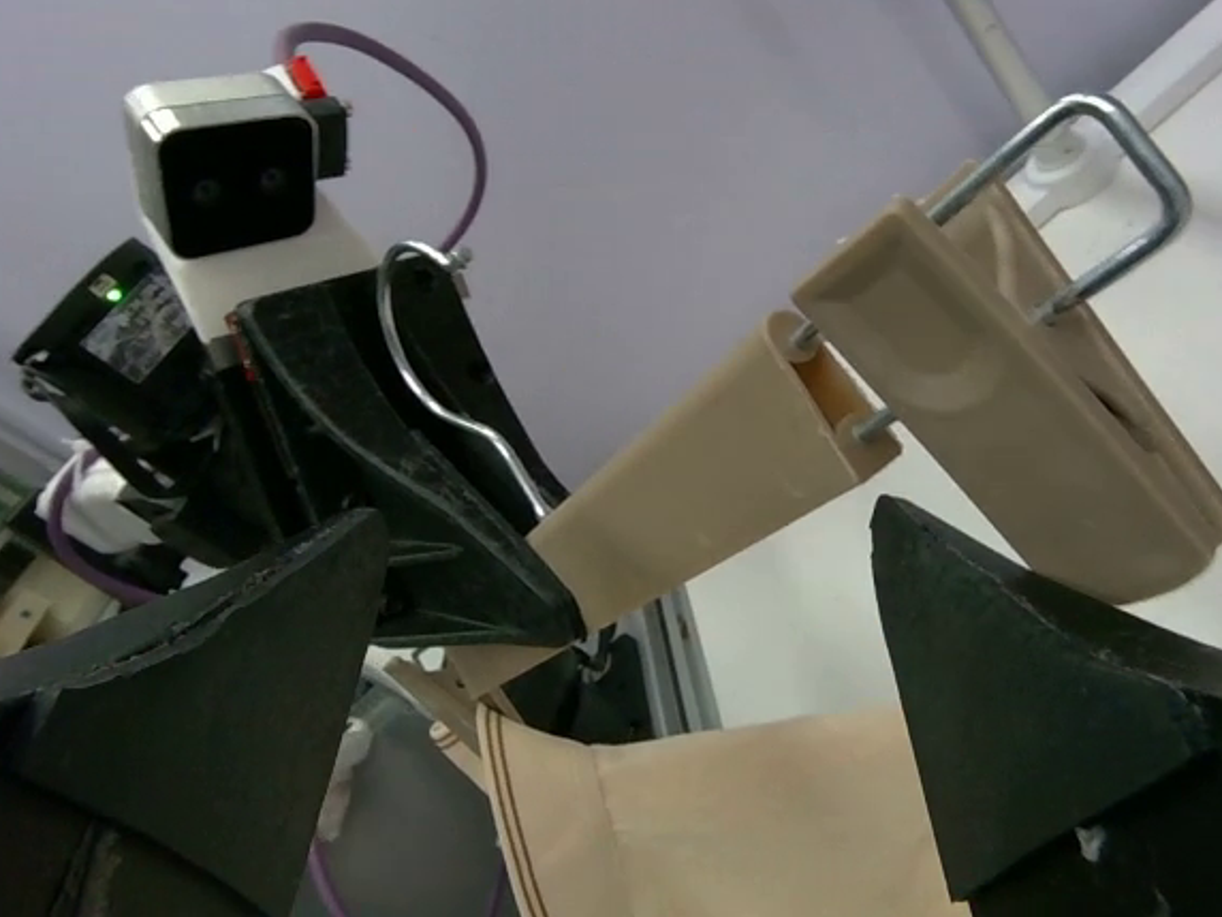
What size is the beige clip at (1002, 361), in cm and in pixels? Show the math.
Physical size ≈ 6.2 cm
Endpoints: (878, 222), (1193, 576)
Size in the image = sqrt((1193 - 878)^2 + (576 - 222)^2) = 474 px
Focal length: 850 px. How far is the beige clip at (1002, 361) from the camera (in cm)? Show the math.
Depth = focal length * physical size / size in the image = 850 * 6.2 / 474 = 11.1 cm
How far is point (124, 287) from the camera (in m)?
0.278
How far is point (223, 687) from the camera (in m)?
0.094
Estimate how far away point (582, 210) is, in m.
0.695
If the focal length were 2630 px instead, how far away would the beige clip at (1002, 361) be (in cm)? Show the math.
Depth = focal length * physical size / size in the image = 2630 * 6.2 / 474 = 34.4 cm
